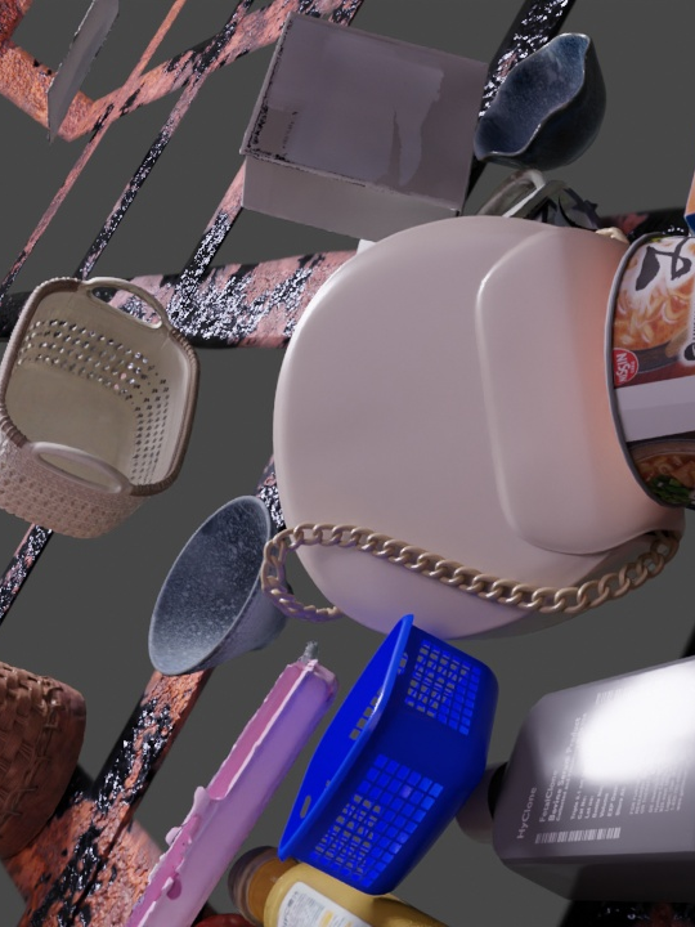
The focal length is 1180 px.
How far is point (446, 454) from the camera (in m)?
0.551
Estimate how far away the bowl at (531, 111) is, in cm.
84.4
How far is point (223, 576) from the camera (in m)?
0.799
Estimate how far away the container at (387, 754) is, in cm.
55.3
